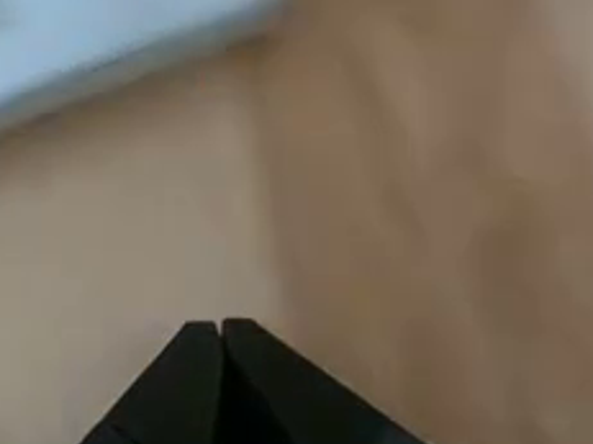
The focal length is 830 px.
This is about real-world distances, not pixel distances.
Measured point to point, pixel column 548, row 242 and pixel column 358, row 3 are 4 centimetres apart.
Pixel column 368, row 309 lies at roughly 12 centimetres from the camera.
Along the camera's viewing axis, pixel column 527, row 180 is 12 centimetres out.
The range from the camera to pixel column 19, row 365 is 11 centimetres.
The camera is separated from pixel column 342, row 363 by 11 centimetres.
The distance between the lens and pixel column 417, row 186 is 12 centimetres.
From pixel column 417, row 186 to pixel column 368, row 309 it is 2 centimetres.
